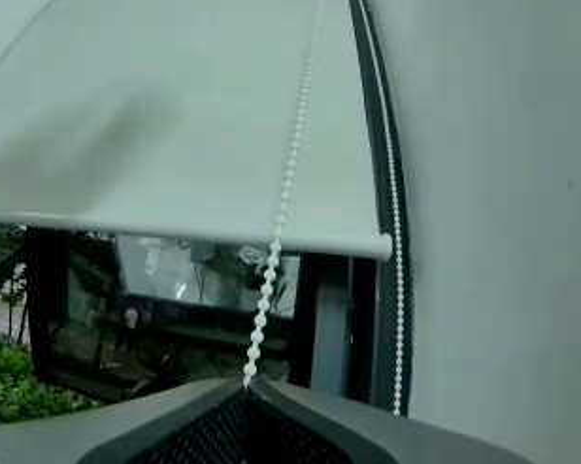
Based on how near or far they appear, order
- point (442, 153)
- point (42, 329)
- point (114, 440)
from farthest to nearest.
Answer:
point (42, 329)
point (442, 153)
point (114, 440)

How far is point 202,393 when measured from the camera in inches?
3.30

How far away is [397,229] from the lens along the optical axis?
0.877 ft

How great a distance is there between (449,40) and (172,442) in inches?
11.47

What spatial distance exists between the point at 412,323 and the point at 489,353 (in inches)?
3.88

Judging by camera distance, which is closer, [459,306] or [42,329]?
[459,306]

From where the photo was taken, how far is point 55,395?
2.003 feet

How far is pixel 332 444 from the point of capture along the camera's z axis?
62mm

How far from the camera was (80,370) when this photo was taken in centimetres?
53.3

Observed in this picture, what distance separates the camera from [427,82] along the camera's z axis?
0.241 m

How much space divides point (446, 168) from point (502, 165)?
2.62 inches

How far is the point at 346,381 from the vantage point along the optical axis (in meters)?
0.253

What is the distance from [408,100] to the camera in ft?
0.937

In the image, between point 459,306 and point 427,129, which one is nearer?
point 459,306

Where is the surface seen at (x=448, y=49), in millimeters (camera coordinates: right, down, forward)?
(129, -145, 197)

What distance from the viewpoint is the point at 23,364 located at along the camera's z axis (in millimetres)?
668

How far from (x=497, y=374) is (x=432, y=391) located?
7.2 centimetres

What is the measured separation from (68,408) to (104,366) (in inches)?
10.57

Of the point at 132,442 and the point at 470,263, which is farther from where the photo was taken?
the point at 470,263

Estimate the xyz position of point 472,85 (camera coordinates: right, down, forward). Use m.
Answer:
(0.125, -0.099, 0.170)

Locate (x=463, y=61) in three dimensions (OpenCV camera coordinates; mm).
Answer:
(127, -123, 178)

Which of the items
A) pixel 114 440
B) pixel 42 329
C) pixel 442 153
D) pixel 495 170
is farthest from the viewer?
pixel 42 329

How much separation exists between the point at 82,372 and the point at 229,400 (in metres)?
0.713
